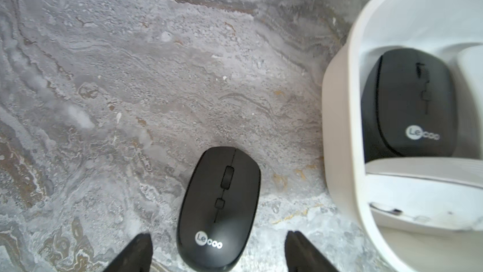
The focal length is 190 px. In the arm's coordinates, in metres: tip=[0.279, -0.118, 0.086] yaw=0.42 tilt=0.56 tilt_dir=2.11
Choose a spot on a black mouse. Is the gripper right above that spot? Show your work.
Black mouse: pixel (222, 194)
Going straight down, the gripper lands at: (223, 209)
Gap right in the picture ~ 0.000 m
Gap up in the picture ~ 0.010 m
Picture right, in the arm's axes = (cos(yaw), sin(yaw)) = (cos(0.42), sin(0.42)) = (0.913, 0.408)
Picture up, in the arm's axes = (-sin(yaw), cos(yaw)) = (-0.408, 0.913)
Move = gap right * picture right + gap up * picture up = 0.000 * (0.913, 0.408) + 0.010 * (-0.408, 0.913) = (-0.004, 0.009) m
Target = tip + move = (0.279, -0.118) + (-0.004, 0.009) = (0.275, -0.109) m
Length of the move = sqrt((-0.004)**2 + 0.009**2) = 0.010 m
Lined up (within 0.02 m)? 0.010 < 0.02, so yes
